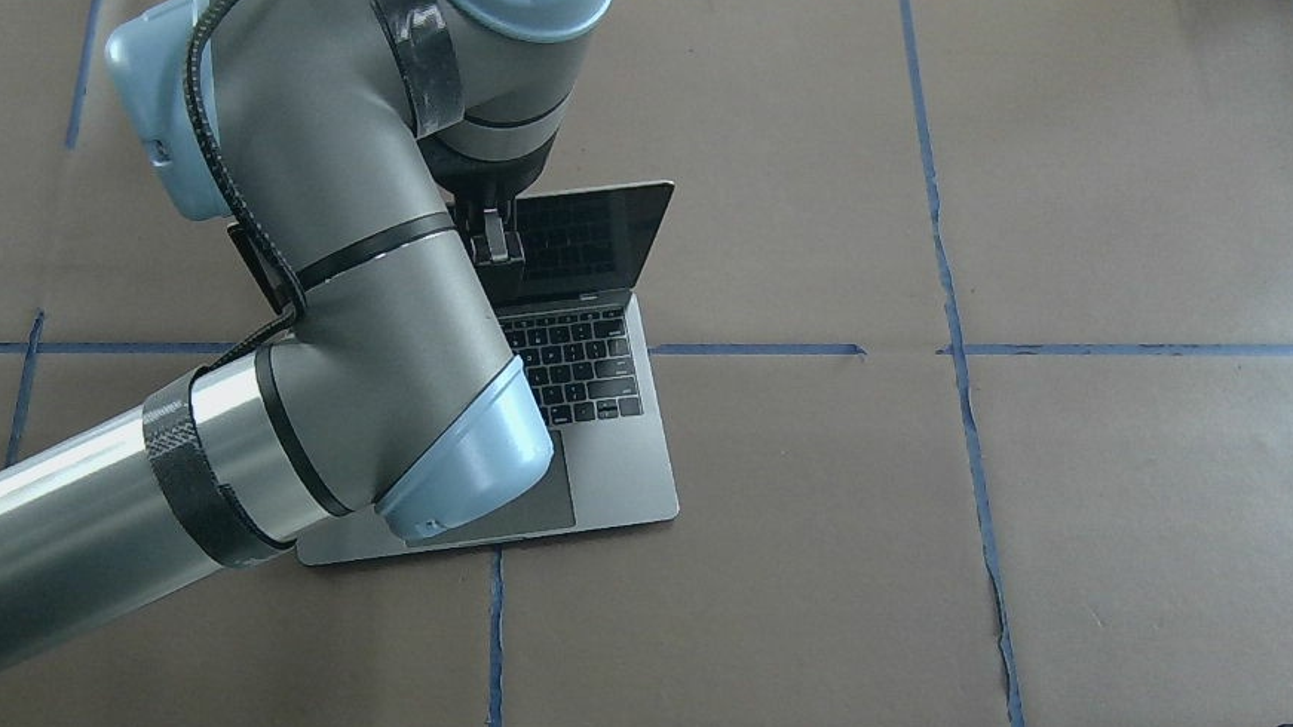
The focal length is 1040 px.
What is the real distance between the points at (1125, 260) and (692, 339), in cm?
40.4
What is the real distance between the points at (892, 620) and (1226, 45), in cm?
70.3
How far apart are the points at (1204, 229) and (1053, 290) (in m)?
0.16
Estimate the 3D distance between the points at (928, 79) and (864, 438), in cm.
39.1
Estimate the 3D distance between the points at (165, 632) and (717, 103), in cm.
68.9
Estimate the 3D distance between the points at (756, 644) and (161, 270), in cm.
60.5
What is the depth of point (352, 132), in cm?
37.1
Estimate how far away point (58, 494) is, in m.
0.39
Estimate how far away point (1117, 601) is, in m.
0.82
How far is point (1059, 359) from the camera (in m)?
0.90
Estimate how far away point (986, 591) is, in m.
0.82
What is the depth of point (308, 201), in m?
0.37
